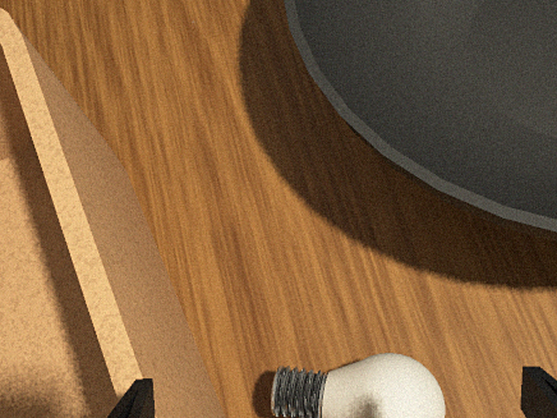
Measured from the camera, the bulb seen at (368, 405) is 18 centimeters away.
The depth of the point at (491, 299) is 22 centimeters.
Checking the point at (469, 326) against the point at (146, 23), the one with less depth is the point at (469, 326).
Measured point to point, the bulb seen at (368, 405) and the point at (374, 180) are 8 centimeters apart.
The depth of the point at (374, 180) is 24 centimeters.
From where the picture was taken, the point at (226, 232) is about 24 centimeters away.
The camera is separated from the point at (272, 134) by 26 centimeters.
